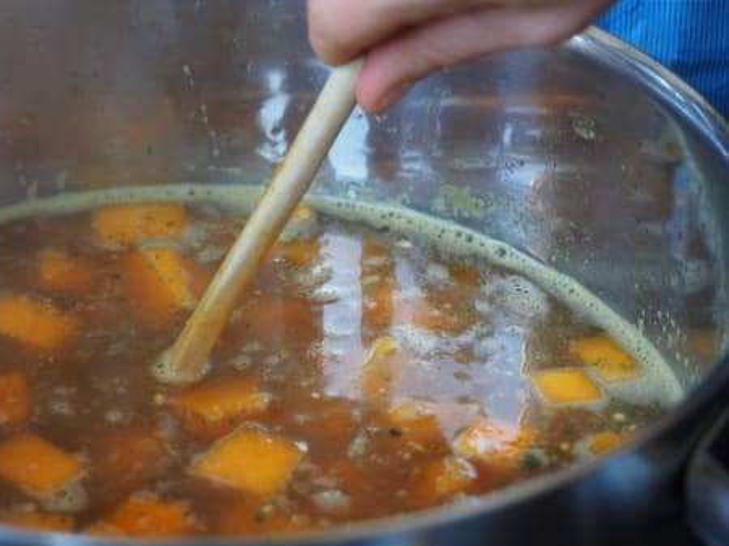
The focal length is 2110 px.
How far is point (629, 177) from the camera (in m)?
0.782
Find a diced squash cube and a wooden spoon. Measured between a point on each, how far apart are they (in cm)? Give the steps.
Diced squash cube: pixel (250, 460), depth ≈ 69.5 cm
Wooden spoon: pixel (260, 230), depth ≈ 69.8 cm
Gap in the image plane ≈ 7.6 cm
Depth gap = 69.8 − 69.5 = 0.3 cm
Straight-line distance = √(gap in the image plane² + depth gap²) = √(7.6² + 0.3²) = 7.6 cm
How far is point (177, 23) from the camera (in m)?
0.827
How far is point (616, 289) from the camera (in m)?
0.806
